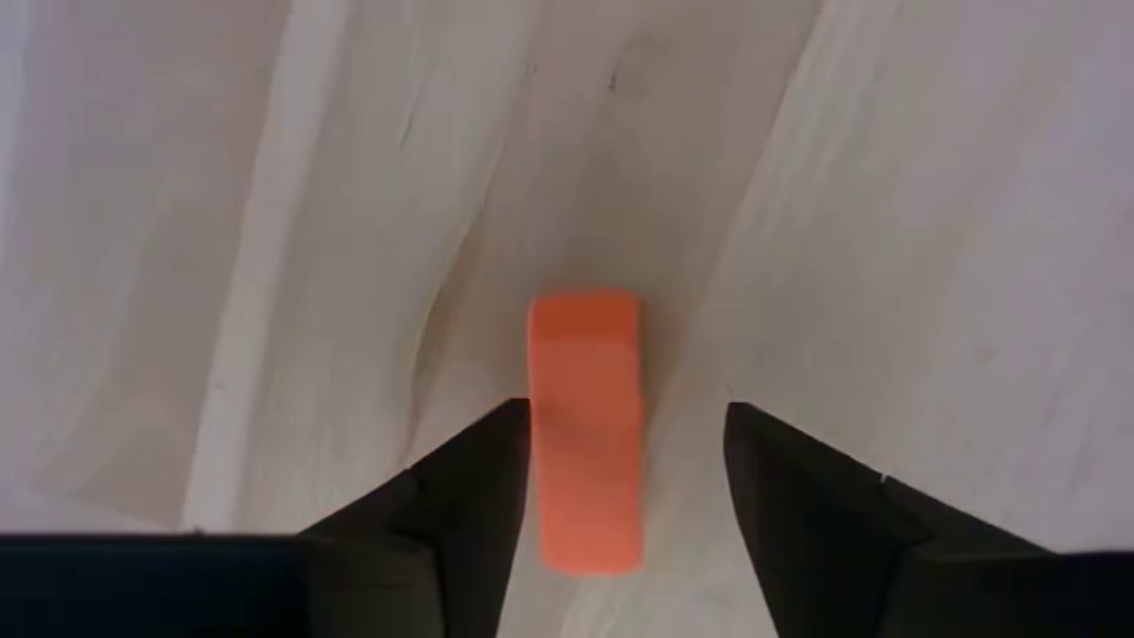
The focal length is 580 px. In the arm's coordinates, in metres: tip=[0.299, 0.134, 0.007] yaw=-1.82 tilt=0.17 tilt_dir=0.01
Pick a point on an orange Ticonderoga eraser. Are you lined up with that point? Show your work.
Orange Ticonderoga eraser: pixel (585, 357)
Where the gripper would land: (624, 419)
Gap right in the image ≈ -0.007 m
Gap up in the image ≈ 0.013 m
Image right, in the arm's axes = (cos(yaw), sin(yaw)) = (cos(-1.82), sin(-1.82)) = (-0.247, -0.969)
Image up, in the arm's axes = (-sin(yaw), cos(yaw)) = (0.969, -0.247)
Move = gap right × image right + gap up × image up = -0.007 × (-0.247, -0.969) + 0.013 × (0.969, -0.247) = (0.014, 0.004) m
Target = tip + move = (0.299, 0.134) + (0.014, 0.004) = (0.313, 0.138) m
Distance to move = √(0.014² + 0.004²) = 0.015 m
Lined up (within 0.02 m)? 0.015 < 0.02, so yes
